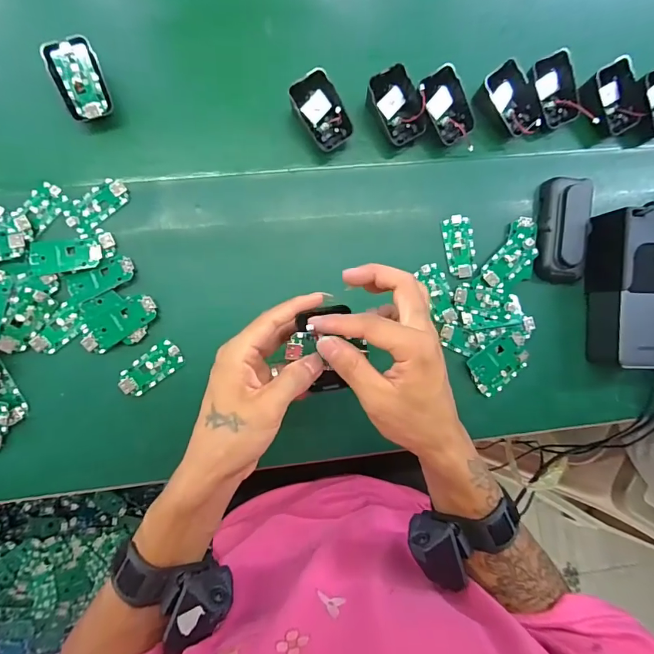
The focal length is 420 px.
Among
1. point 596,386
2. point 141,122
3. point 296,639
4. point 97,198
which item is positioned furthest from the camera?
point 141,122

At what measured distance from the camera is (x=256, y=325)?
304 mm

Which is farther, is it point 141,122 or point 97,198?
point 141,122

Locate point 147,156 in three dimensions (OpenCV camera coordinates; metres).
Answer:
(-0.277, -0.263, 0.654)

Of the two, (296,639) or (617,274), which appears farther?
(617,274)

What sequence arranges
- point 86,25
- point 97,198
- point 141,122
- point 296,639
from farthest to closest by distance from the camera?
1. point 141,122
2. point 86,25
3. point 97,198
4. point 296,639

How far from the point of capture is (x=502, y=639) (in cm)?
27.4

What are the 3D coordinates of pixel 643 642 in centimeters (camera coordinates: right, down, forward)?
(24.9, 24.9, 33.4)

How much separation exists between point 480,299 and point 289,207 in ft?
0.721

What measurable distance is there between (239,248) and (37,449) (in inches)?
10.86

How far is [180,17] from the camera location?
0.593 m

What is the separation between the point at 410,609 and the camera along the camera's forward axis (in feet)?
0.991

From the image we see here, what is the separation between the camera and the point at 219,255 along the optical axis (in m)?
0.425

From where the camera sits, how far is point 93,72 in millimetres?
408

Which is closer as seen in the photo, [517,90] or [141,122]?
[517,90]

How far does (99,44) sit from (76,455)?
1.747ft

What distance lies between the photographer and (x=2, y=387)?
40.0cm

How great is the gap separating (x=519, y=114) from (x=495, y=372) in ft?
0.912

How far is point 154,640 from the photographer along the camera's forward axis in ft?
1.023

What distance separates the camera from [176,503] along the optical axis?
280mm

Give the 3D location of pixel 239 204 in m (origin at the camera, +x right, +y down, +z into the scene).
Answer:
(-0.088, -0.123, 0.426)

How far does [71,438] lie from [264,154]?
51.6 cm
